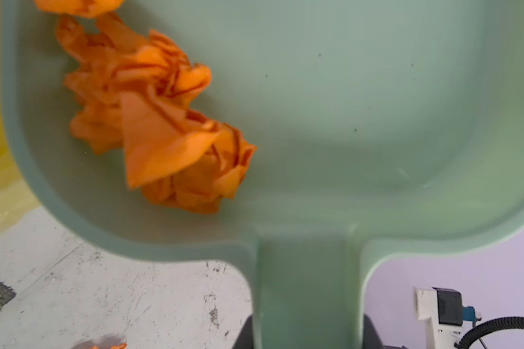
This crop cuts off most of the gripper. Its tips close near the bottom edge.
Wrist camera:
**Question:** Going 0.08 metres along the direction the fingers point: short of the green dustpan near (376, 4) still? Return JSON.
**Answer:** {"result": false}

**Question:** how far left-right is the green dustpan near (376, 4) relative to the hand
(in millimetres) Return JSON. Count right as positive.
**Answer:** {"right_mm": 23}

